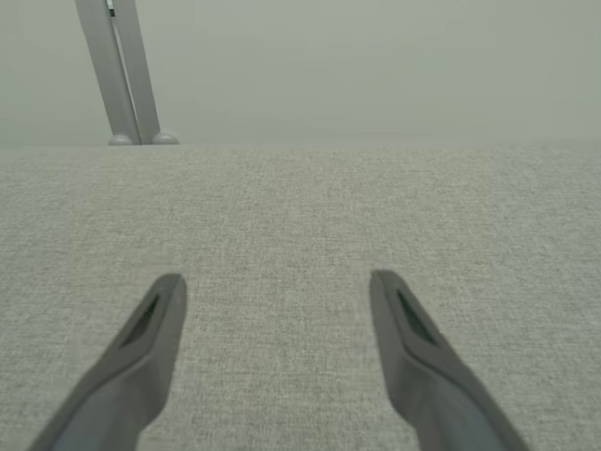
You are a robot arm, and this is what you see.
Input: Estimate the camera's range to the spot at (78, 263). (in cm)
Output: Roughly 21.5 cm.
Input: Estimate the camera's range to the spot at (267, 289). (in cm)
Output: Roughly 20.2 cm.
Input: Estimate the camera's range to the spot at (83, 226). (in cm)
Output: Roughly 24.2 cm.
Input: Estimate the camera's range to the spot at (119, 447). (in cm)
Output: Roughly 6.8 cm.
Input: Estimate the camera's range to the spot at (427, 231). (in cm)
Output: Roughly 24.2 cm.
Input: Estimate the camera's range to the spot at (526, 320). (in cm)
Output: Roughly 19.1 cm.
